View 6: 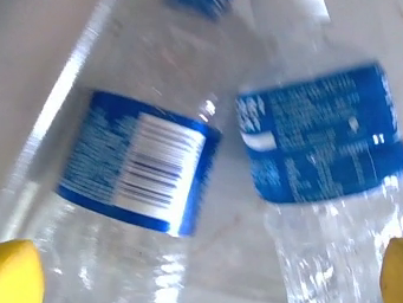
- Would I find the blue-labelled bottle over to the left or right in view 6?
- Right.
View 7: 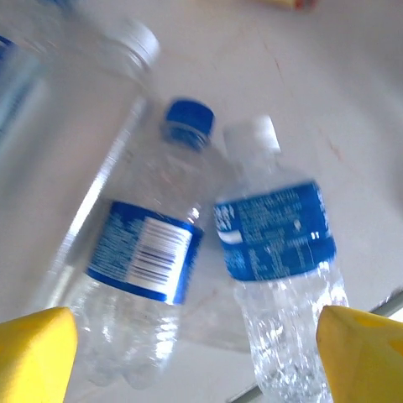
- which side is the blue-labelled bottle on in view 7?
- Right.
